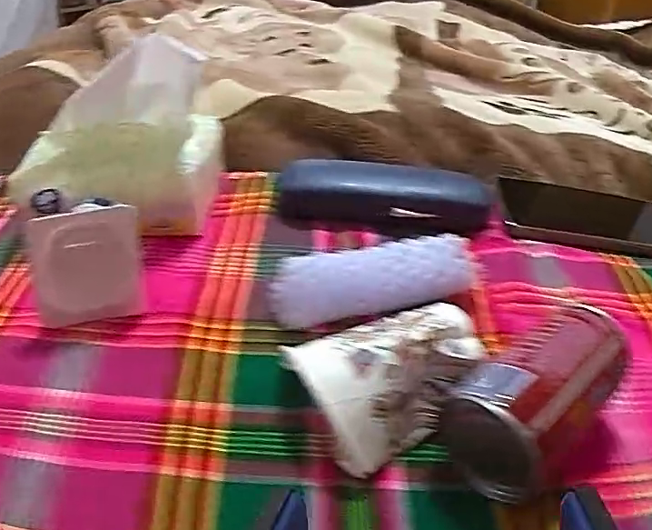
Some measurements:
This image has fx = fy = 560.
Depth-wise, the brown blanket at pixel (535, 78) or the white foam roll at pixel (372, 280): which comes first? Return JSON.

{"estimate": "white foam roll"}

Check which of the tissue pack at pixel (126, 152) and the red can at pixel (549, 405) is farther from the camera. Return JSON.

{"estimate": "tissue pack"}

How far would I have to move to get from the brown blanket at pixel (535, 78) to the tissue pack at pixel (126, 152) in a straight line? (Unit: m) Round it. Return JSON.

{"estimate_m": 0.78}

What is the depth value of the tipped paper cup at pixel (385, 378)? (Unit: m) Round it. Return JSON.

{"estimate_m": 0.22}

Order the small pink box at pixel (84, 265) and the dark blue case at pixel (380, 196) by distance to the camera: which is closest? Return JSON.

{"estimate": "small pink box"}

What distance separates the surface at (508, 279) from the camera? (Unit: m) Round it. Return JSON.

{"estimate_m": 0.33}

